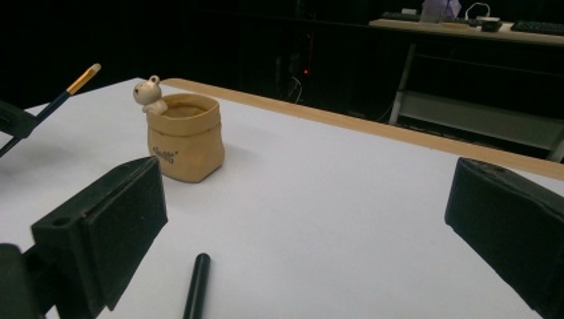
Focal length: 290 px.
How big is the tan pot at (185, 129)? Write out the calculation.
Physical span ≈ 10.3 cm
Edges: (183, 93), (187, 181)
Span in pixels = √((187 - 183)² + (181 - 93)²) = 88 px
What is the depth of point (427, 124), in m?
1.603
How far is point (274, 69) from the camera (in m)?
1.627
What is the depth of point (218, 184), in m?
0.315
